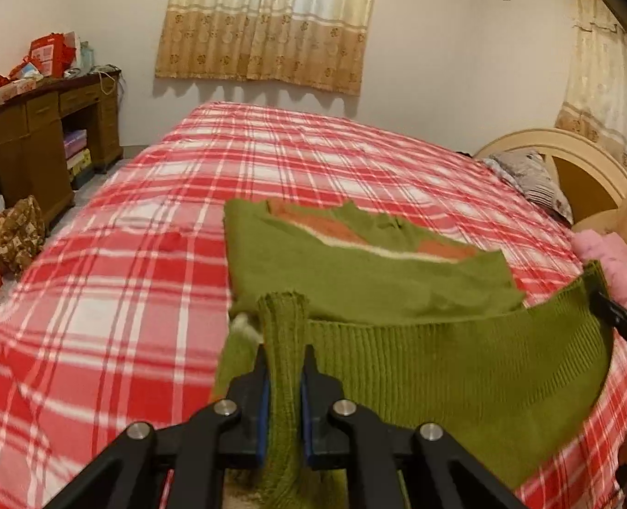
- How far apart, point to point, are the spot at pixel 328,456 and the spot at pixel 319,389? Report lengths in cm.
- 2.6 cm
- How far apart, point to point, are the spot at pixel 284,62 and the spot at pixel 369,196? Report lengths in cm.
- 174.7 cm
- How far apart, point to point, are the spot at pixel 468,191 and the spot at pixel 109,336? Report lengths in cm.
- 92.1 cm
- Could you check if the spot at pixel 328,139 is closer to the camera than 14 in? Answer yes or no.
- no
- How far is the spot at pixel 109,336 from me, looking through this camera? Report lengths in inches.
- 6.5 in
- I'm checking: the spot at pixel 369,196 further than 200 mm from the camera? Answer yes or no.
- yes
